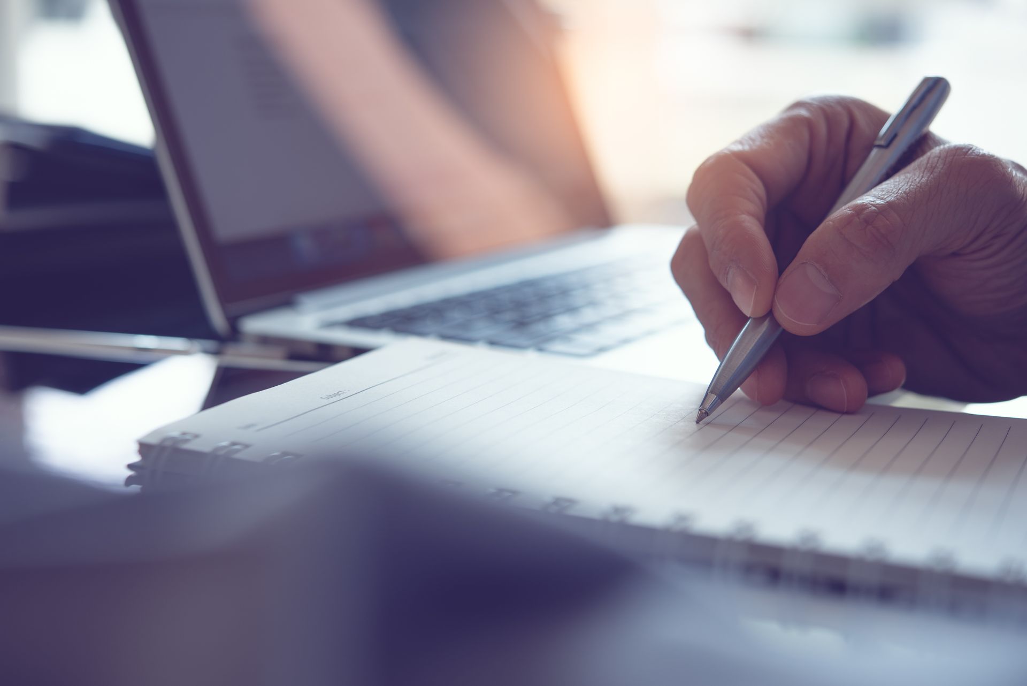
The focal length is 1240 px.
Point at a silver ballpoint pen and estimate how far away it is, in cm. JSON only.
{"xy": [856, 187], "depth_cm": 39.4}
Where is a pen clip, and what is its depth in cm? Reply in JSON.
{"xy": [913, 106], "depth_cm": 40.2}
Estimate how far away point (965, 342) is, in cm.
41.5
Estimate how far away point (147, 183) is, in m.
0.58
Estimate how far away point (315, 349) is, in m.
0.44
